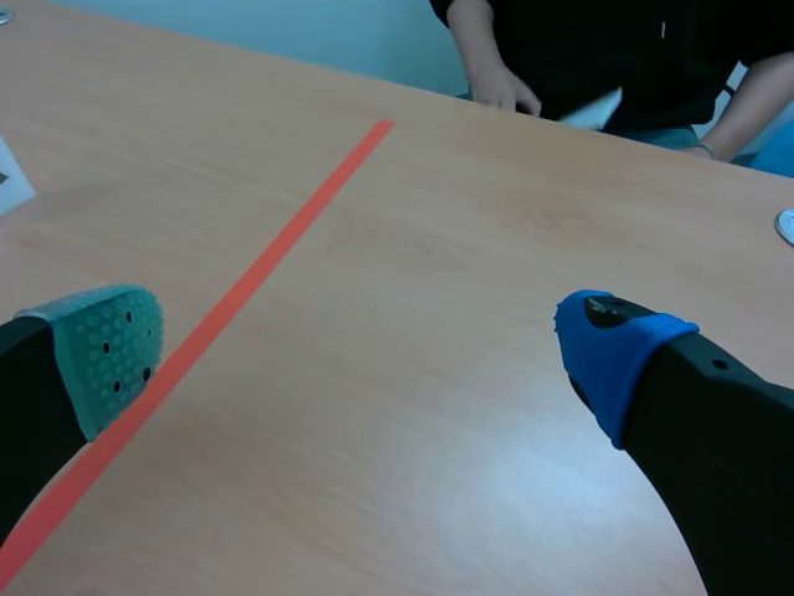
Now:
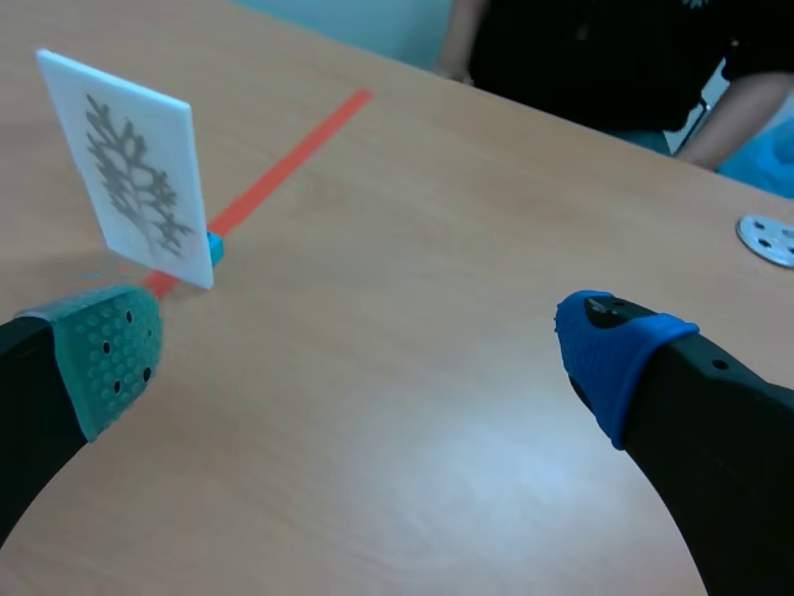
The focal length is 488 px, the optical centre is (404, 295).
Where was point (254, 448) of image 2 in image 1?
[303, 486]
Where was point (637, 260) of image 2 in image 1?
[670, 267]
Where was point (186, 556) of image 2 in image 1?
[247, 595]
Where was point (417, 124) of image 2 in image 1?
[437, 150]
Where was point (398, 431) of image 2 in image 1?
[440, 461]
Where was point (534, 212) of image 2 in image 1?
[560, 228]
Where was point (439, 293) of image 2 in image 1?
[471, 319]
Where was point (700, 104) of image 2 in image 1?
[726, 93]
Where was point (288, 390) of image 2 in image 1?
[331, 427]
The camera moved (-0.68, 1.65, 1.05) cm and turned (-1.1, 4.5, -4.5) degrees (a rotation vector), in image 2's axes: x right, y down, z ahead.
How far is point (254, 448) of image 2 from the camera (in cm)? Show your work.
Match in image 1: (303, 486)
Lens distortion: small
Corrected for the turn = (303, 486) rotated by (1.1, -4.5, 4.5) degrees = (249, 469)
Parallax in y = 469 − 448 = 21 px
Pixels from centre = 469 − 295 = 174 px
Depth = (focal length × move down − pixels from centre × move ahead) / parallax = (488 × 1.65 − 174 × 1.05) / 21 = (805.2 − 182.7) / 21 = 622.5 / 21 = 29.6 cm
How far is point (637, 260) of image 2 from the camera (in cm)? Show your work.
Match in image 1: (670, 267)
Lens distortion: small
Corrected for the turn = (670, 267) rotated by (1.1, -4.5, 4.5) degrees = (624, 278)
Parallax in y = 278 − 260 = 18 px
Pixels from centre = 278 − 295 = -17 px
Depth = (focal length × move down − pixels from centre × move ahead) / parallax = (488 × 1.65 − (-17) × 1.05) / 18 = (805.2 − (-17.85)) / 18 = 823.05 / 18 = 45.7 cm
